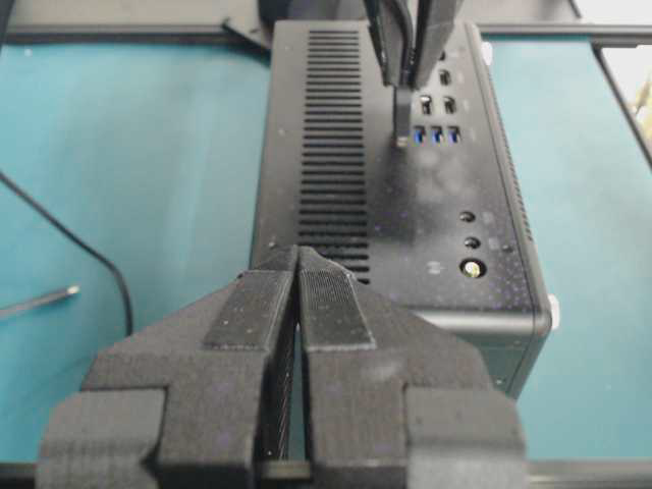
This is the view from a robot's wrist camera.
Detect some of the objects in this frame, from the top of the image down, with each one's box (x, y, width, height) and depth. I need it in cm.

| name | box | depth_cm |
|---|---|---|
| thin metal rod | [478, 22, 174, 24] | 69.7 |
| thin metal rod | [6, 31, 243, 17] | 69.0 |
| thin metal rod | [594, 45, 58, 124] | 59.3 |
| black cable | [0, 170, 133, 166] | 49.6 |
| thin metal rod | [0, 285, 79, 35] | 47.1 |

